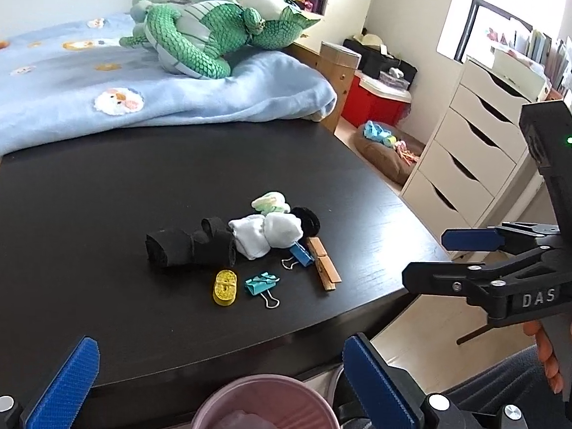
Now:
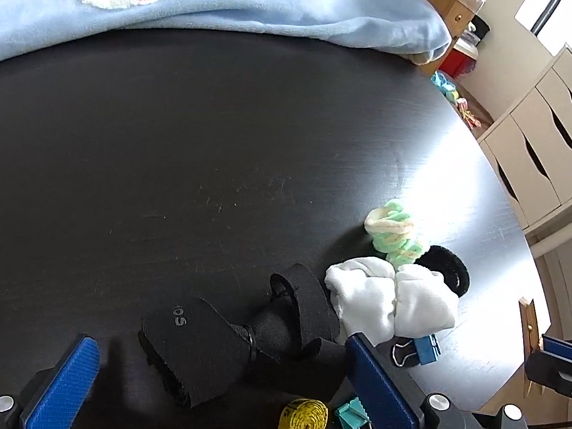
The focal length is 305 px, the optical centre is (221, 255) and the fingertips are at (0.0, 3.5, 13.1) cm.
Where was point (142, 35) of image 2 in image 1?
[133, 131]
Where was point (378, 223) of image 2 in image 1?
[257, 200]
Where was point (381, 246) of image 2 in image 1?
[258, 209]
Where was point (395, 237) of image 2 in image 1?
[266, 204]
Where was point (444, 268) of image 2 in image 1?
[303, 218]
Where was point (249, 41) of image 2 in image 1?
[196, 129]
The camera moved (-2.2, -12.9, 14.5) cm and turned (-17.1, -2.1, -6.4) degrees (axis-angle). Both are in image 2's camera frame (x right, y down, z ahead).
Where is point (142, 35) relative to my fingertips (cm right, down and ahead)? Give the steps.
Match in image 1: (133, 131)
Lens distortion: too large to triangulate
Depth by eye ≈ 21.9 cm
Right of the camera ≈ -7.2 cm
Down from the camera ≈ -20.2 cm
From the fingertips = (right, down, depth) − fingertips = (-7.2, -20.2, 21.9) − (0.0, 3.5, 13.1) = (-7.2, -23.7, 8.8) cm
If I closed now, would that point be between the fingertips? no
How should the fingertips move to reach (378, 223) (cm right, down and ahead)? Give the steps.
Match in image 1: (257, 200)
Lens distortion: noticeable, but triangulation still works here
With the camera's turn undone = (257, 200) rotated by (17.1, 2.1, 6.4) degrees = (285, 103)
Disparity in y = 103 − 223 = -120 px
Pixels from centre = 103 − 255 = -152 px
Depth = (focal length × move down − pixels from centre × move ahead) ÷ disparity = (305 × (-12.9) − (-152) × 14.5) ÷ (-120) = (-3934.5 − (-2204)) ÷ (-120) = -1730.5 ÷ (-120) = 14.4 cm
Right of the camera ≈ 8.3 cm
Down from the camera ≈ -1.7 cm
From the fingertips = (right, down, depth) − fingertips = (8.3, -1.7, 14.4) − (0.0, 3.5, 13.1) = (8.3, -5.2, 1.3) cm
If I closed now, would that point be between the fingertips? no
